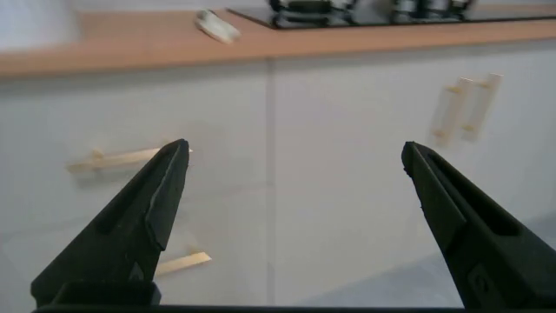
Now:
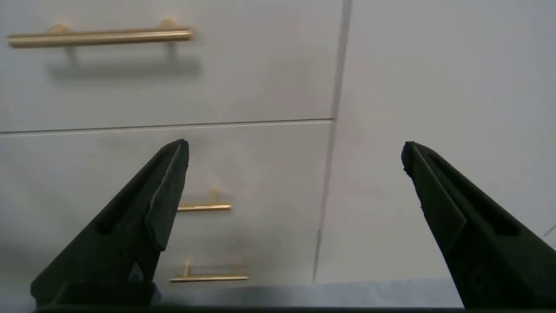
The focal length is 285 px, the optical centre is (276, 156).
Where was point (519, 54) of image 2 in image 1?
[356, 148]
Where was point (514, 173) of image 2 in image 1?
[378, 208]
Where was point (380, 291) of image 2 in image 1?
out of view
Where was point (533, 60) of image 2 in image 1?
[363, 150]
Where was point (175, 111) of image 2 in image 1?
hidden
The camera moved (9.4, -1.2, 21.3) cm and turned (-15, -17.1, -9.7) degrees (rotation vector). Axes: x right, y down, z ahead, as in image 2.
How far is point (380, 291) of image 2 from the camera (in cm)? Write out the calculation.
Same point in image 1: out of view, so can't triangulate
Depth by eye ≈ 68.6 cm
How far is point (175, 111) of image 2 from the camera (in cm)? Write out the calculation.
Same point in image 1: hidden, so can't triangulate
Depth by eye ≈ 31.8 cm
